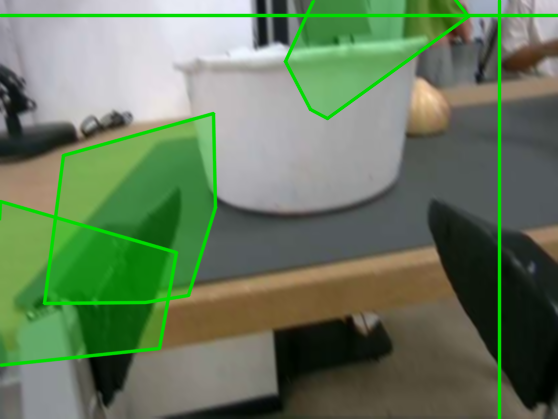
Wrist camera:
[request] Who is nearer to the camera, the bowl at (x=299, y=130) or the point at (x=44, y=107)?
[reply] The bowl at (x=299, y=130).
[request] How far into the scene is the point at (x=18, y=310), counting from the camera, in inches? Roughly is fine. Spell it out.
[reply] Eight inches.
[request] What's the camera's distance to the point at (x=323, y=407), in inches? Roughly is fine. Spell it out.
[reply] Forty-four inches.
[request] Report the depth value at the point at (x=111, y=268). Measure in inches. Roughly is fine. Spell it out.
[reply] Three inches.
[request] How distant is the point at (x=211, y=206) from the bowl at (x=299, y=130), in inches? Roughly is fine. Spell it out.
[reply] Four inches.
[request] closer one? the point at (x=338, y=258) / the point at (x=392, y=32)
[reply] The point at (x=338, y=258).
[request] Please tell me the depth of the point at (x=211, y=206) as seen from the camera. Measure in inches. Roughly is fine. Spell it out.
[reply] Twelve inches.
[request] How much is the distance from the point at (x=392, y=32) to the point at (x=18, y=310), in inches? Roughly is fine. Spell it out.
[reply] One hundred twenty-three inches.
